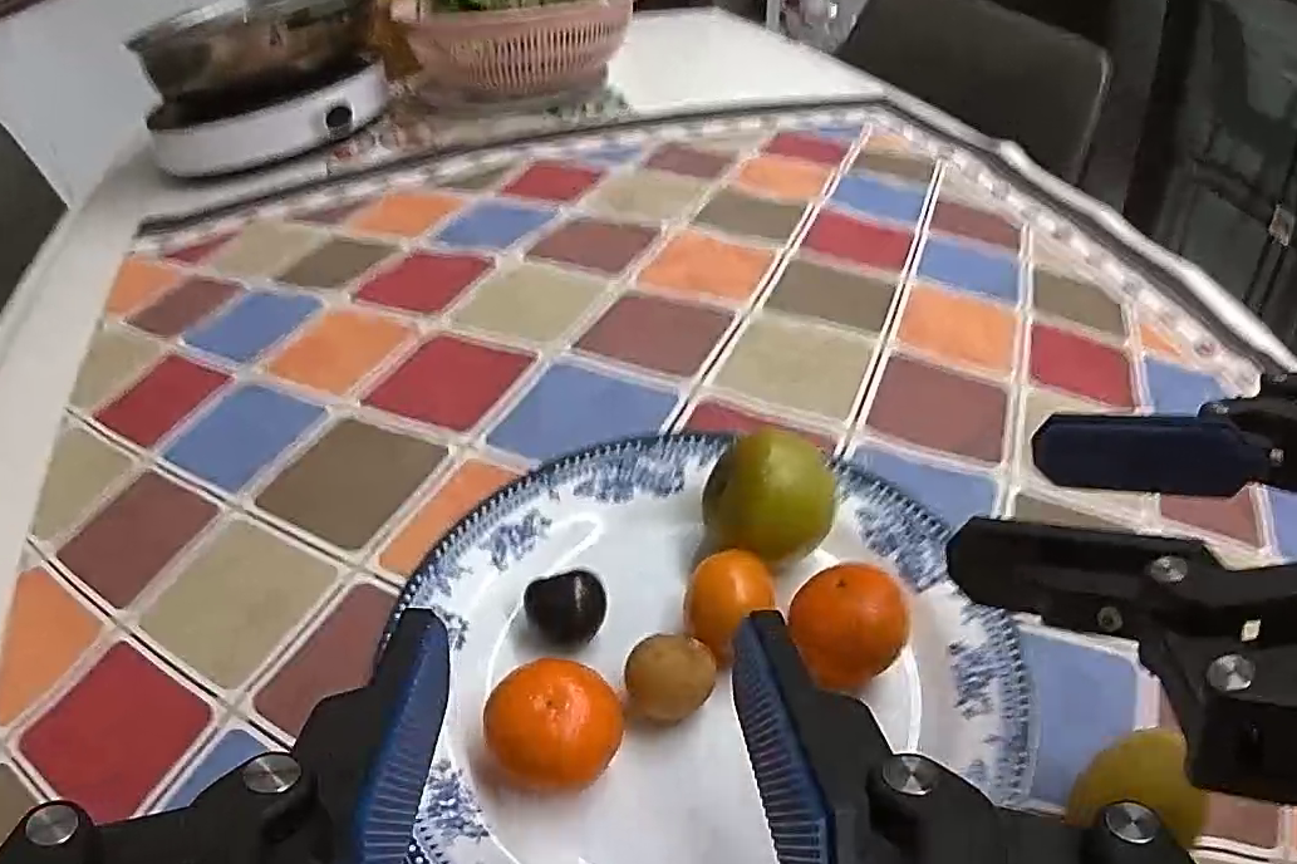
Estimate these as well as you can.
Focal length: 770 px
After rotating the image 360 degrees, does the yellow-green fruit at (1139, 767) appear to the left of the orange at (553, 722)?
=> no
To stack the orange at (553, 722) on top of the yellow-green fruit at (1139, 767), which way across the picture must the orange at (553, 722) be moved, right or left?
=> right
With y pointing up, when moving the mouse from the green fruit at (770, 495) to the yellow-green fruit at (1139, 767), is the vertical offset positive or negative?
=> negative
